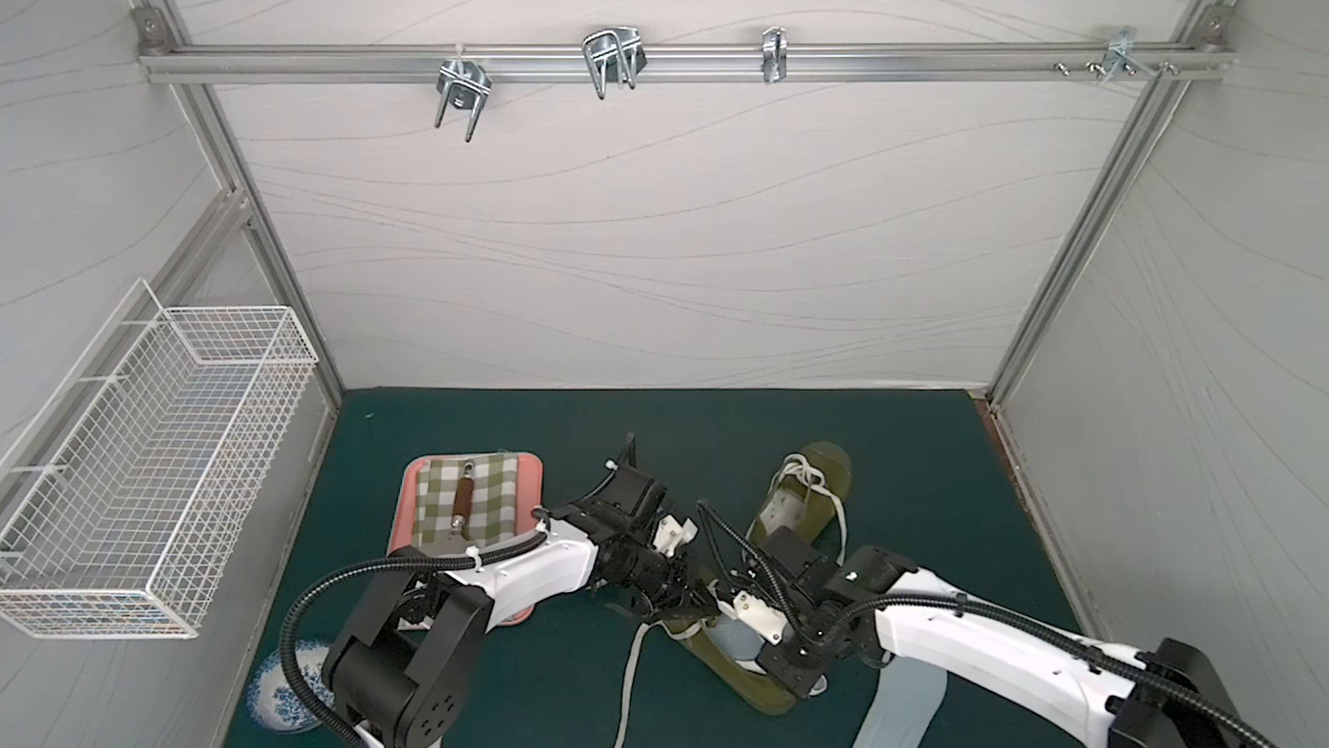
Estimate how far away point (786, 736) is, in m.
0.862
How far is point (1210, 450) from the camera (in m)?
0.820
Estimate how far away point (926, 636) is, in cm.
54.7
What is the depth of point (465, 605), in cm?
50.4
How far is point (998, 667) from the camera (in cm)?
50.9
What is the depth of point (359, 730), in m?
0.533
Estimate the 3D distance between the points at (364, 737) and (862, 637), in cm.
41.1
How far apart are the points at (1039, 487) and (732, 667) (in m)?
0.674
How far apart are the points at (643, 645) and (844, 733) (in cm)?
27.5
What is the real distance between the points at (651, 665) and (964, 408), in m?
0.759
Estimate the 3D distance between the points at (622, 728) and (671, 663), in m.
0.103
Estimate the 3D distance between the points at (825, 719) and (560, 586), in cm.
42.9
